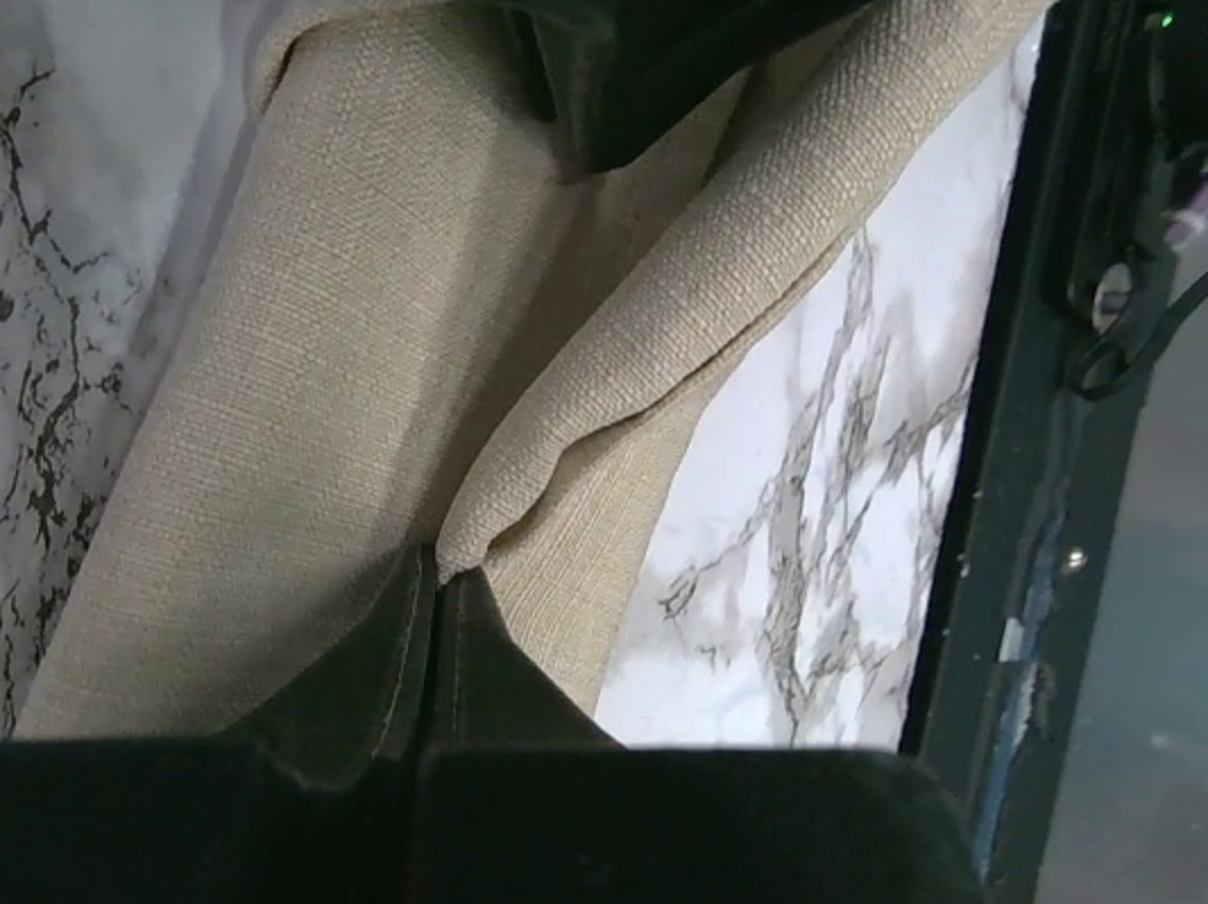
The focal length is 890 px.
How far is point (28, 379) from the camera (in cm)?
11.8
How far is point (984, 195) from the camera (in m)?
0.270
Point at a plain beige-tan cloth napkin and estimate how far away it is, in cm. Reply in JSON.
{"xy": [461, 347], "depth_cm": 14.8}
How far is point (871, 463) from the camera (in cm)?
25.0
